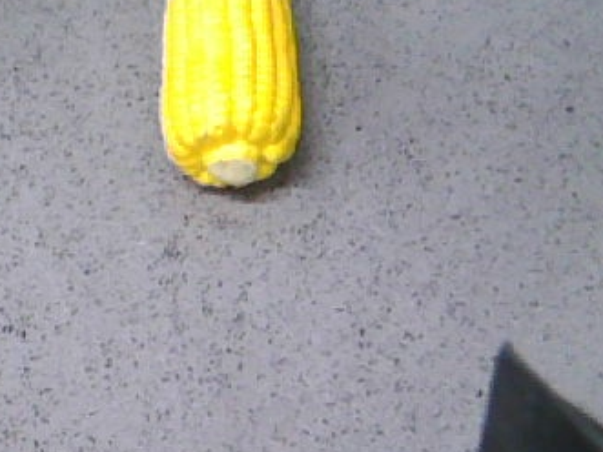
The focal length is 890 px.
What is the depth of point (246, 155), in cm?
31.1
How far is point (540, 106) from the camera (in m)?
0.357
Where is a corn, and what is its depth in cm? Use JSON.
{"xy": [232, 17], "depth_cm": 32.9}
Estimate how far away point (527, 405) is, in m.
0.103
